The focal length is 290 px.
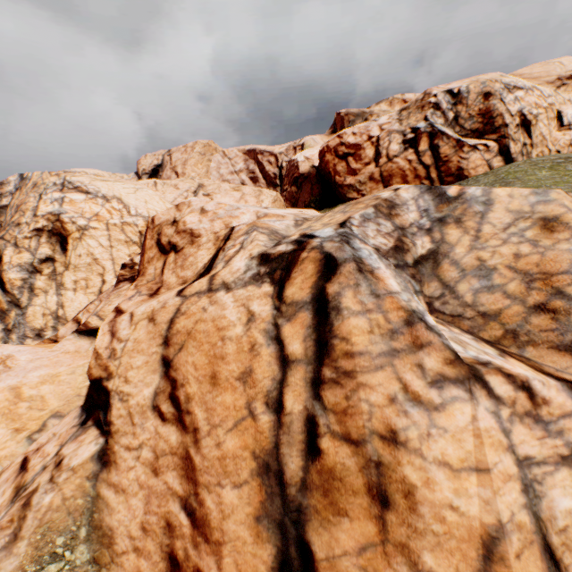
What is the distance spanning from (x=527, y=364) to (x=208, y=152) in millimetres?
82457

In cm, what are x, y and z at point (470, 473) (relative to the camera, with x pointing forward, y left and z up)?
(364, -235, -238)

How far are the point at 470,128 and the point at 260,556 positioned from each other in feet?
167

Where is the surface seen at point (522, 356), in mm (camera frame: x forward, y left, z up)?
(4355, -3600, -1068)

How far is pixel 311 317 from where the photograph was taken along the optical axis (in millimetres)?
5031

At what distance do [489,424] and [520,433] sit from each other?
0.42 meters

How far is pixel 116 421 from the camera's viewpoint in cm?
604

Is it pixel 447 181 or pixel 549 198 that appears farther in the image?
pixel 447 181

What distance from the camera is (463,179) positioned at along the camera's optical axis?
38969 mm

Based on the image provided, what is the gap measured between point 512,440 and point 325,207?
5020 cm

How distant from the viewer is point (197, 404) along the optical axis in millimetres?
5492

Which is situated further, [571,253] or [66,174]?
[66,174]

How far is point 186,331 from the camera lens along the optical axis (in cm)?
605

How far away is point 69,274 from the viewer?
61.1 ft

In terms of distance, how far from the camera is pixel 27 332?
17.4 m

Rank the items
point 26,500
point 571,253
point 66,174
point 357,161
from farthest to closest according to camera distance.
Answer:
point 357,161 → point 66,174 → point 26,500 → point 571,253

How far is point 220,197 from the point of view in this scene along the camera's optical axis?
128ft

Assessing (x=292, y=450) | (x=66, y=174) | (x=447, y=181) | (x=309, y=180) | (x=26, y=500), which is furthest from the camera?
(x=309, y=180)

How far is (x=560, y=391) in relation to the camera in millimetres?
3775

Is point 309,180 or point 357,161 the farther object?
point 309,180

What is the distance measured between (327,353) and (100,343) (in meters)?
5.75

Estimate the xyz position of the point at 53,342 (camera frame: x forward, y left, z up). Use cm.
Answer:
(1216, 990, -241)

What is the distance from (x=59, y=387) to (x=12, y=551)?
14.9 feet
